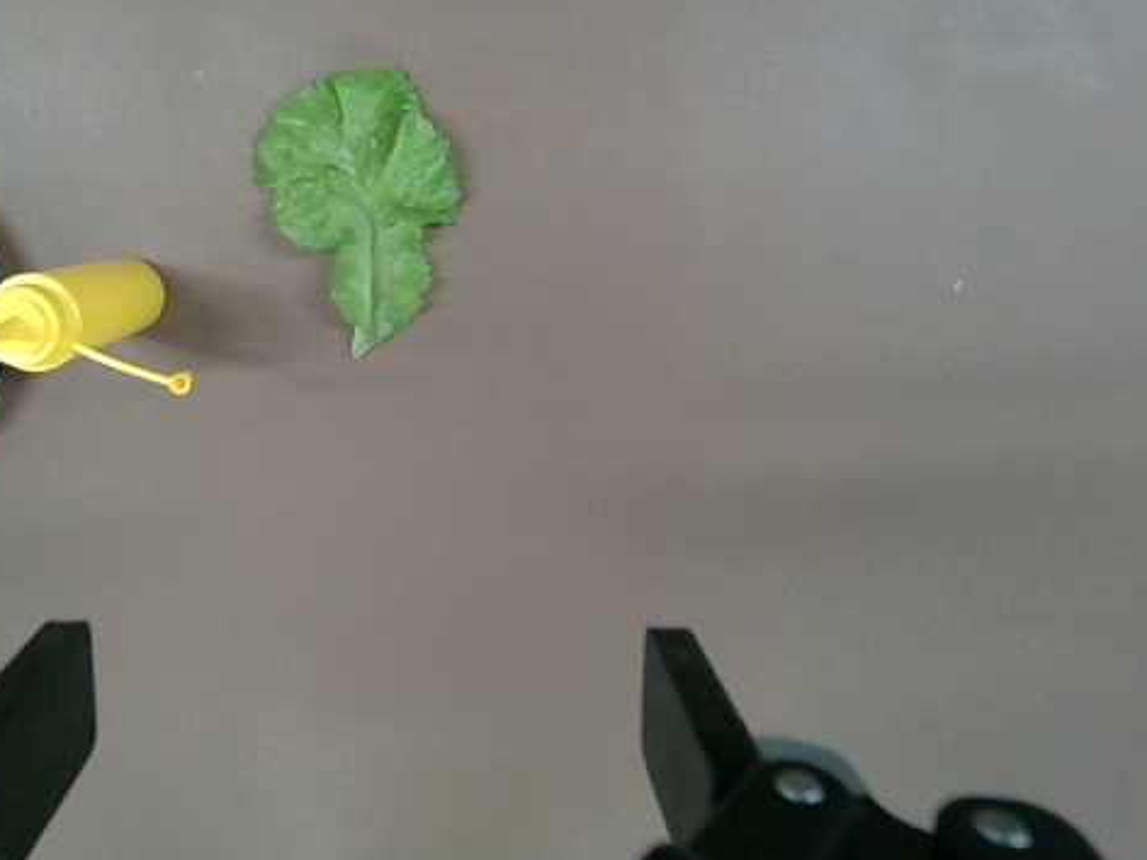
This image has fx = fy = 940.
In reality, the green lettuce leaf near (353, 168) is 10.5 centimetres wide.
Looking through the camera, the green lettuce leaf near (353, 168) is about 56.2 centimetres away.
